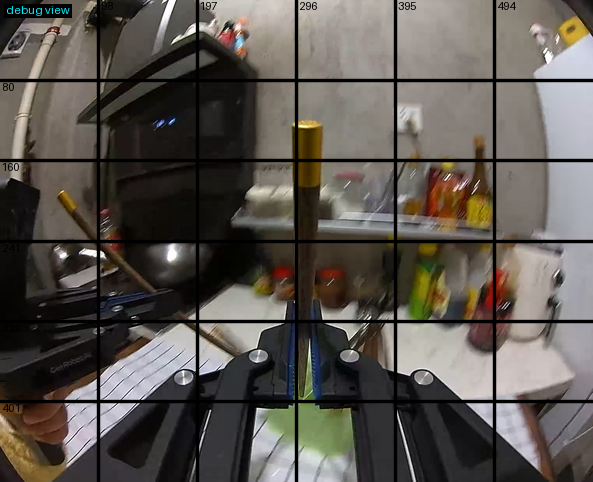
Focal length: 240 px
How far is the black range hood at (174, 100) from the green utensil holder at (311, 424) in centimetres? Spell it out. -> one hundred nine centimetres
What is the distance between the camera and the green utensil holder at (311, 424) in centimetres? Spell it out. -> twenty-six centimetres
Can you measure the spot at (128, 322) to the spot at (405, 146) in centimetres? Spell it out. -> seventy-seven centimetres
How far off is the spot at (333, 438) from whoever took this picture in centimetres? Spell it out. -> twenty-five centimetres
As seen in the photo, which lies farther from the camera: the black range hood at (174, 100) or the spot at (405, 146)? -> the black range hood at (174, 100)
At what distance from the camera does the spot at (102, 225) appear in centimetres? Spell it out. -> one hundred five centimetres
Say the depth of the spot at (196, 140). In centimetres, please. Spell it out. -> eighty centimetres
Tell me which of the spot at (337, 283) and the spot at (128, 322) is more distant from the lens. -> the spot at (337, 283)
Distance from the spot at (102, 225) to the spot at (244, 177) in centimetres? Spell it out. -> ninety-nine centimetres
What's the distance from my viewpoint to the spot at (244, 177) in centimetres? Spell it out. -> seventy-nine centimetres
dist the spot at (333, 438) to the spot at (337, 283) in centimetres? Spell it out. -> fifty-one centimetres
